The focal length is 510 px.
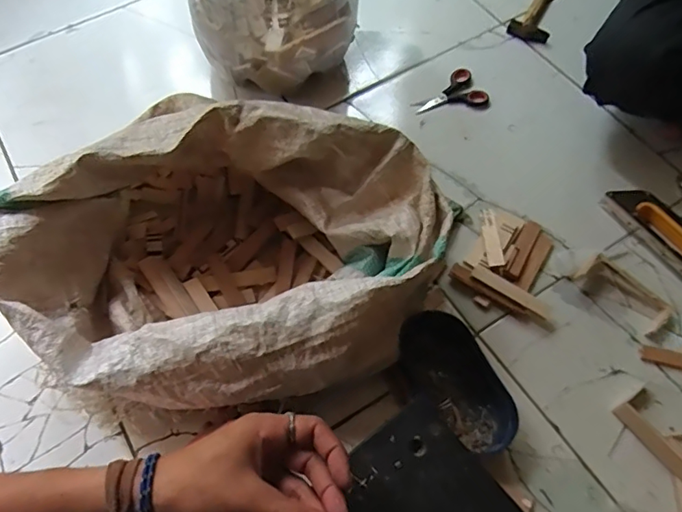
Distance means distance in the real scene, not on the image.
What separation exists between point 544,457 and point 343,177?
365 millimetres

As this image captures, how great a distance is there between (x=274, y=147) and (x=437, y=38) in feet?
1.639

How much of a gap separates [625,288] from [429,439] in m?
0.366

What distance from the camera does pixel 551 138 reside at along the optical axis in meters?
0.765

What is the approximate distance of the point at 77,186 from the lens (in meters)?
0.508

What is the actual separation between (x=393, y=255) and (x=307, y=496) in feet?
0.851

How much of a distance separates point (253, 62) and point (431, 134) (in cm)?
27.4

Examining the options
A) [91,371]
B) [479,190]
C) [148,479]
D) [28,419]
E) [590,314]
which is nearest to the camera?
[148,479]

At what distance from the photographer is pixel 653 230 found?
0.676 meters

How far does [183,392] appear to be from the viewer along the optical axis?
0.479 m

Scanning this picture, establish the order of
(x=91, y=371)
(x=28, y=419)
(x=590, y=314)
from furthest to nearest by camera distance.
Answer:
(x=590, y=314) → (x=28, y=419) → (x=91, y=371)

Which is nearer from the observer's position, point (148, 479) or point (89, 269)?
point (148, 479)

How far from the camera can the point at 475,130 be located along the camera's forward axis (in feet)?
2.533

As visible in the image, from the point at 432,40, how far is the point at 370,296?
598 millimetres

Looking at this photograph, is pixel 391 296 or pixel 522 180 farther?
pixel 522 180

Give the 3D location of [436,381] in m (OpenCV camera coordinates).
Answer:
(0.107, 0.142, 0.585)

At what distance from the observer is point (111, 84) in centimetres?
84.9

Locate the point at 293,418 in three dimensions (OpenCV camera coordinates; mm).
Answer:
(-34, 116, 365)

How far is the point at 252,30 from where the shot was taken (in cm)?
71.0

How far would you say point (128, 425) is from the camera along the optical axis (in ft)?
1.741

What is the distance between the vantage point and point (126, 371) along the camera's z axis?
465mm

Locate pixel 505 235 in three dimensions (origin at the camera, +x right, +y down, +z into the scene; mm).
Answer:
(209, -26, 668)
